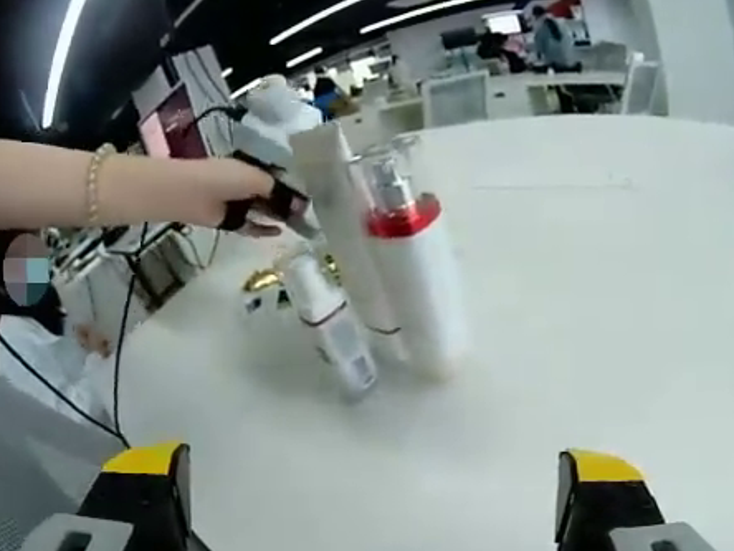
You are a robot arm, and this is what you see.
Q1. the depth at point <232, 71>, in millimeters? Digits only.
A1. 4533

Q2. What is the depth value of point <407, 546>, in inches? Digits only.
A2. 5.8

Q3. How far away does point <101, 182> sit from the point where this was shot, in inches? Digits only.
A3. 8.2

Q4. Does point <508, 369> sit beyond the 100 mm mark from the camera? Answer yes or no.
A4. Yes.

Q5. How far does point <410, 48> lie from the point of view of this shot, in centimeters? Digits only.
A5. 464.0

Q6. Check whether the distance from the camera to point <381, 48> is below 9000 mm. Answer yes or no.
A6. Yes.

